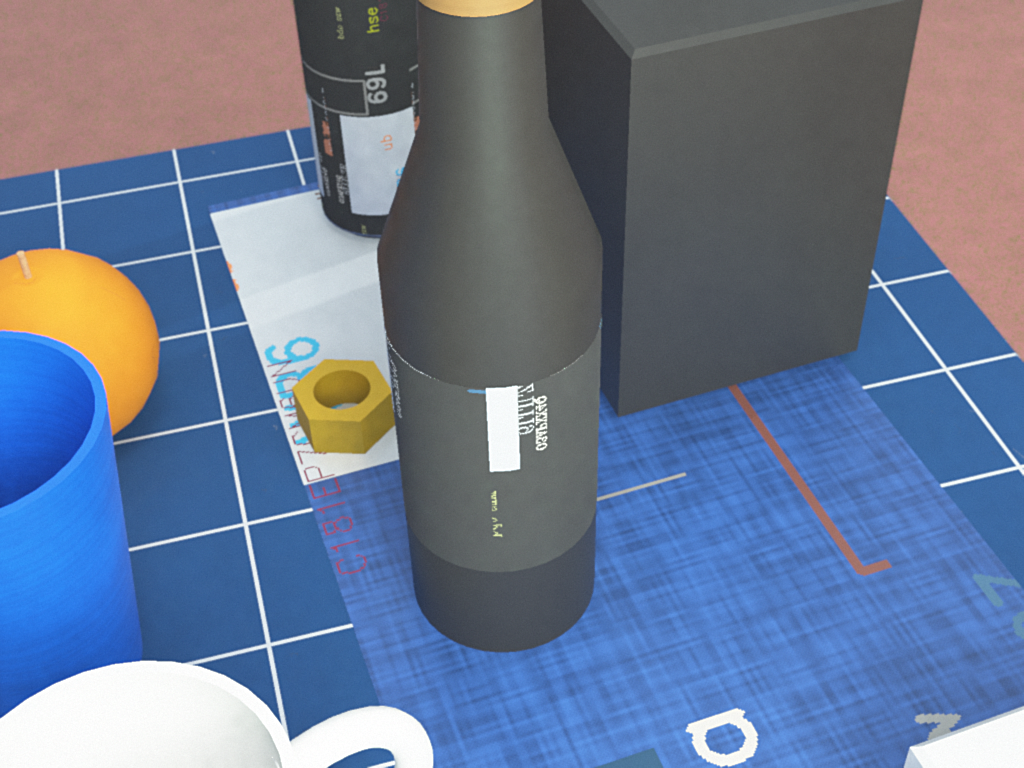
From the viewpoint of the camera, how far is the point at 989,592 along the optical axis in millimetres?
464

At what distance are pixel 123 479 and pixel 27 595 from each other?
0.433 feet

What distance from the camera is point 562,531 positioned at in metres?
0.421

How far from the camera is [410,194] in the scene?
0.355m

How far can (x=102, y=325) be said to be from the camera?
19.10 inches

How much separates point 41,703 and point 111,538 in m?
0.073

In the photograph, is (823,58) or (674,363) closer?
(823,58)

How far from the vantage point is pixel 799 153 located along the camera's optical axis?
1.546 feet

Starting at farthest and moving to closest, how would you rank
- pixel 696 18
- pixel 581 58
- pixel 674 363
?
pixel 674 363 → pixel 581 58 → pixel 696 18

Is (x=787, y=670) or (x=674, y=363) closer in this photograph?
(x=787, y=670)

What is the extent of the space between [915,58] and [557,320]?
2005 millimetres

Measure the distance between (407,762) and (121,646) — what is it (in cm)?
11.5

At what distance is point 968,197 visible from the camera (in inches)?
76.50

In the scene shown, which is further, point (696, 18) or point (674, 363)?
point (674, 363)

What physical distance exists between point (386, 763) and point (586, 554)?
87mm

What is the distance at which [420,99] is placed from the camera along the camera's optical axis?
1.123 ft

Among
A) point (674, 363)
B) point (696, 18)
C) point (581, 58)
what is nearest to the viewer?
point (696, 18)

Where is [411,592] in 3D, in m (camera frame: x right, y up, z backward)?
(-0.033, -0.069, -0.470)

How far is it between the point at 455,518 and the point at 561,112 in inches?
6.37

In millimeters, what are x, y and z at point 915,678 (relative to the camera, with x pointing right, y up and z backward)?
(125, -91, -441)

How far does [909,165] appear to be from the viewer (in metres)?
2.001

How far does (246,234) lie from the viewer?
61.5cm

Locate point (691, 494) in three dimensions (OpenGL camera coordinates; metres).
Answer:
(0.063, -0.039, -0.499)
